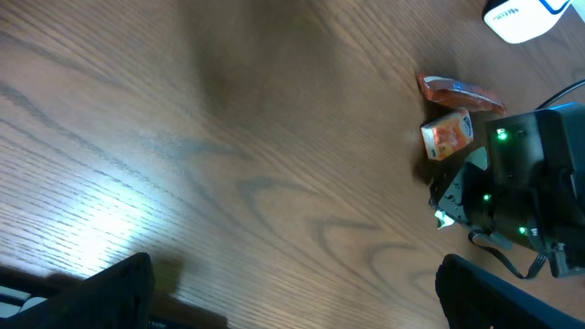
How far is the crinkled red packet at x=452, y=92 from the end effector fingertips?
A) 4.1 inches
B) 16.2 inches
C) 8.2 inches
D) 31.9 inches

B

